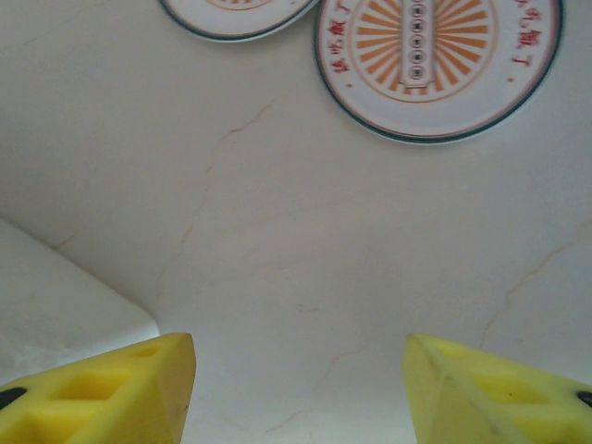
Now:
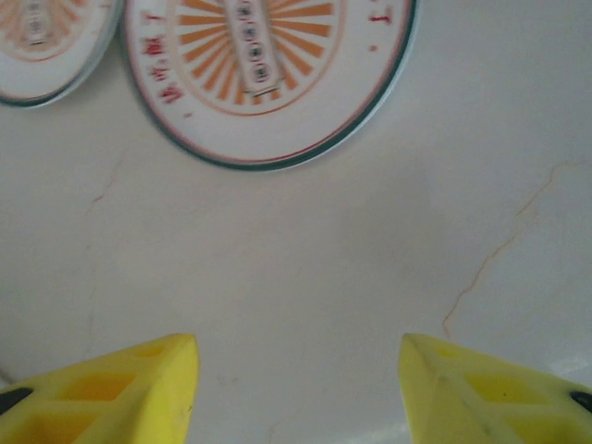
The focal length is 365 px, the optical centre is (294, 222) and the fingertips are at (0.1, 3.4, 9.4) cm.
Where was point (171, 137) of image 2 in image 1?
[334, 96]
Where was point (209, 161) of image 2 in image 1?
[358, 120]
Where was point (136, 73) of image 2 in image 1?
[319, 42]
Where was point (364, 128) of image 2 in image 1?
[485, 135]
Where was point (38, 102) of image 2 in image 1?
[220, 38]
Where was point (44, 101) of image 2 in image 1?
[227, 39]
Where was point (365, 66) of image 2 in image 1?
[500, 90]
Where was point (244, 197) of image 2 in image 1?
[372, 158]
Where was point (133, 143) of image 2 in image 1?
[290, 94]
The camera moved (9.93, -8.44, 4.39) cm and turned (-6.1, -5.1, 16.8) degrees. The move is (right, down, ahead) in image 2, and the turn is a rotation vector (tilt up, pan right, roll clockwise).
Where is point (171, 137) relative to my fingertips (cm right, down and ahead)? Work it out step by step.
In image 1: (334, 96)
Lens distortion: small
With the camera's turn undone = (334, 96) rotated by (6.1, 5.1, -16.8) degrees = (323, 38)
Parallax in x = 323 − 171 = 152 px
Pixels from centre = 323 − 294 = 29 px
Depth = (focal length × move right − pixels from centre × move ahead) ÷ parallax = (365 × 9.93 − 29 × 4.39) ÷ 152 = (3624.45 − 127.31) ÷ 152 = 3497.14 ÷ 152 = 23.0 cm
Right of the camera = (x − centre x) × depth ÷ focal length = (171 − 294) × 23.0 ÷ 365 = -7.8 cm
Down from the camera = (y − centre y) × depth ÷ focal length = (137 − 222) × 23.0 ÷ 365 = -5.4 cm
From the fingertips = (right, down, depth) − fingertips = (-7.8, -5.4, 23.0) − (0.1, 3.4, 9.4) = (-7.9, -8.8, 13.6) cm
Between the fingers? no
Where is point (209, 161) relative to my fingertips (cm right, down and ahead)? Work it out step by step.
In image 1: (358, 120)
Lens distortion: small
With the camera's turn undone = (358, 120) rotated by (6.1, 5.1, -16.8) degrees = (355, 55)
Parallax in x = 355 − 209 = 146 px
Pixels from centre = 355 − 294 = 61 px
Depth = (focal length × move right − pixels from centre × move ahead) ÷ parallax = (365 × 9.93 − 61 × 4.39) ÷ 146 = (3624.45 − 267.79) ÷ 146 = 3356.66 ÷ 146 = 23.0 cm
Right of the camera = (x − centre x) × depth ÷ focal length = (209 − 294) × 23.0 ÷ 365 = -5.4 cm
Down from the camera = (y − centre y) × depth ÷ focal length = (161 − 222) × 23.0 ÷ 365 = -3.8 cm
From the fingertips = (right, down, depth) − fingertips = (-5.4, -3.8, 23.0) − (0.1, 3.4, 9.4) = (-5.5, -7.2, 13.6) cm
Between the fingers? no
